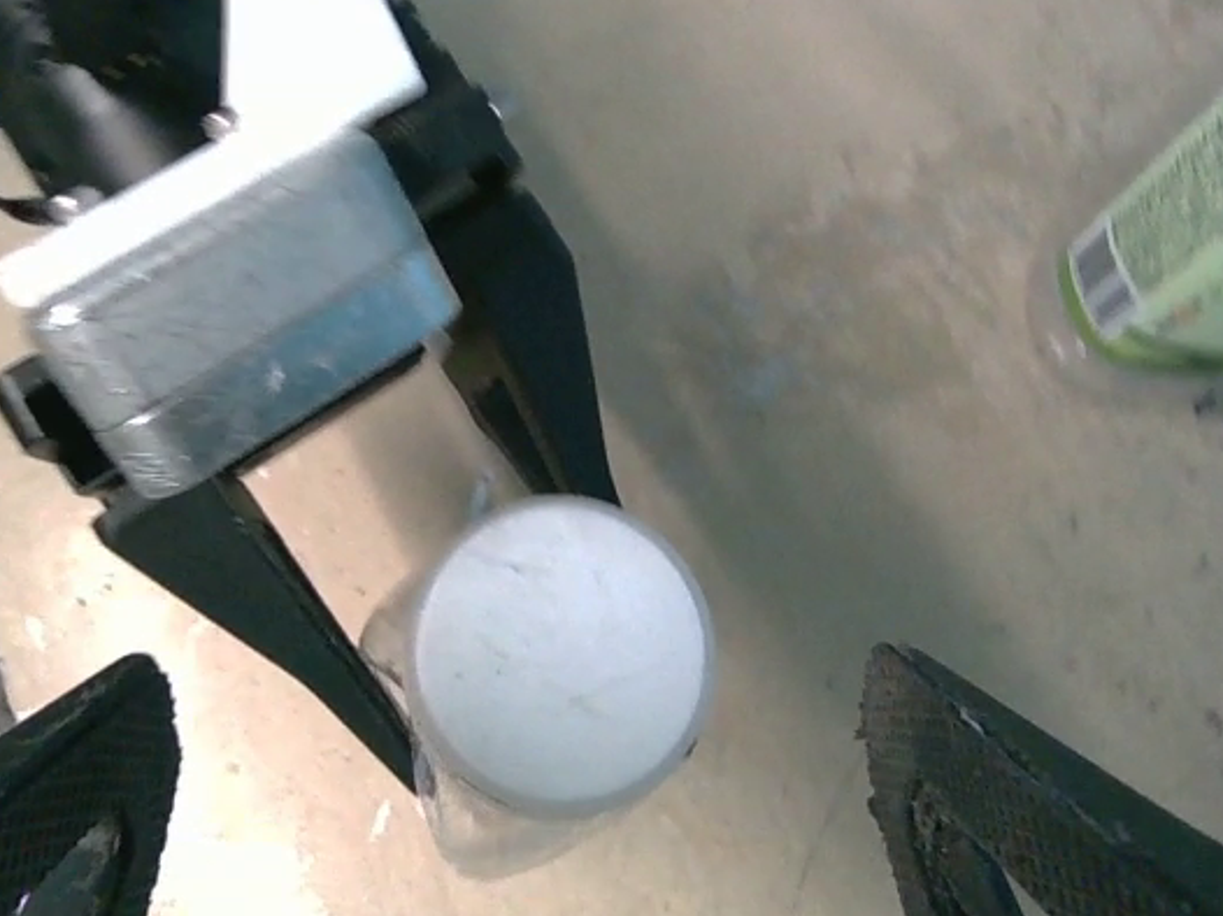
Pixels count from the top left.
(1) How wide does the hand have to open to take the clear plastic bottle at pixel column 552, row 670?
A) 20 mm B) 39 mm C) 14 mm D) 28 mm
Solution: B) 39 mm
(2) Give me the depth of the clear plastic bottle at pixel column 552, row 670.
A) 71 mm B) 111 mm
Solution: B) 111 mm
